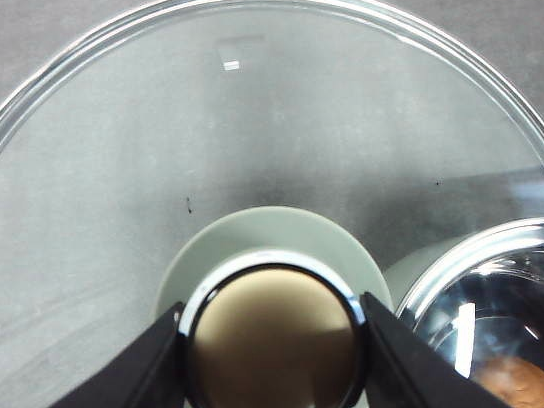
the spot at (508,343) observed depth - 316 mm
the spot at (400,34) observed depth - 169 mm
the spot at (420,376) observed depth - 86 mm
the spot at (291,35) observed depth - 468 mm
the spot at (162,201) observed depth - 427 mm
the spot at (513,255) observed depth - 309 mm
